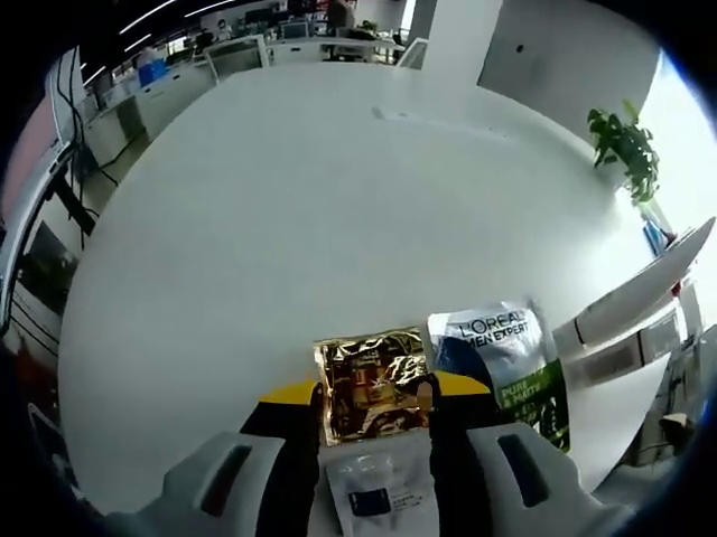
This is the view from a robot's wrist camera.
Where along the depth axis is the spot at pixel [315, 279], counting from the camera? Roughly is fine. approximately 166 mm
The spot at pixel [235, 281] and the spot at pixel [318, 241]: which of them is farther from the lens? the spot at pixel [318, 241]
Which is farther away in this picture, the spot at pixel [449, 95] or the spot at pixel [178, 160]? the spot at pixel [449, 95]
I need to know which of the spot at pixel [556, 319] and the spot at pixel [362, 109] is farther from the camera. the spot at pixel [362, 109]
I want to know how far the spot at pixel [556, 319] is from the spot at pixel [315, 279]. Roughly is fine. approximately 220 mm
